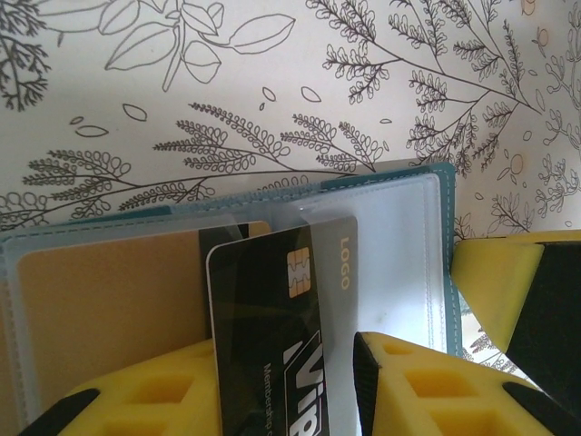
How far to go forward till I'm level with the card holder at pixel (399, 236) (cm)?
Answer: Approx. 3.6 cm.
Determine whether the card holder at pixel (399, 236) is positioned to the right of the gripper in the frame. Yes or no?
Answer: Yes.
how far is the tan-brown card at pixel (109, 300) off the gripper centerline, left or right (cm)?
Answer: 4.0 cm left.
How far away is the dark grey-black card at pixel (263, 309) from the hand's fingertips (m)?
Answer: Approx. 0.028 m.
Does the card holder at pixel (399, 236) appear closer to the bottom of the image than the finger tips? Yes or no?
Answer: No.
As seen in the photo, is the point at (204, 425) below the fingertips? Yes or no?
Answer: Yes.
